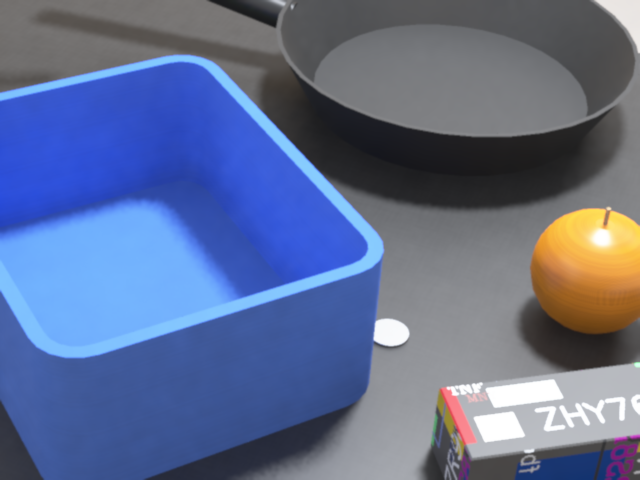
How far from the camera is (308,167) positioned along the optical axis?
711mm

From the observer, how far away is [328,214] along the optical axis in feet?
2.278

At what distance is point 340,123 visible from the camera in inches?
34.18

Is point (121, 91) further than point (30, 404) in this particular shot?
Yes

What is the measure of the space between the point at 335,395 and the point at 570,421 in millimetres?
118

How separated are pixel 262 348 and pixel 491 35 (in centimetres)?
44.3

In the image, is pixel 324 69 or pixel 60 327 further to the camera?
pixel 324 69

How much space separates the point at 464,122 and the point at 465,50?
96 millimetres

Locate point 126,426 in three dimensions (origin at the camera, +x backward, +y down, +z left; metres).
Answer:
(-0.623, 0.084, 0.087)

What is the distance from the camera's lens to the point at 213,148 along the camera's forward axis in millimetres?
806

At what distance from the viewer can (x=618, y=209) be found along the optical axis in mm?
847

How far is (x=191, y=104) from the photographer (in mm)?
805

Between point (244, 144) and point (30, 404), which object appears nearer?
point (30, 404)

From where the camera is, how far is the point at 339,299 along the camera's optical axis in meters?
0.647

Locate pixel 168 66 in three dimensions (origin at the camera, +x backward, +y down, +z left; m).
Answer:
(-0.788, -0.099, 0.086)

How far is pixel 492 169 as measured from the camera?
2.821 feet

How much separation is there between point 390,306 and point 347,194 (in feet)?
0.350

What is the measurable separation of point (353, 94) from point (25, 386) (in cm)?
37.7

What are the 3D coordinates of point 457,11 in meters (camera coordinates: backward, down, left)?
(-1.012, -0.167, -0.101)

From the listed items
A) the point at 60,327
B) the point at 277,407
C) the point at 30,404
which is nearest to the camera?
the point at 30,404

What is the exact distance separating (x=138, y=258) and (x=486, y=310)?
19.6 cm

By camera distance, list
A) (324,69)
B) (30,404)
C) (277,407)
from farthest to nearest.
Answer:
1. (324,69)
2. (277,407)
3. (30,404)

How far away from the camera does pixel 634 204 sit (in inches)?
33.54
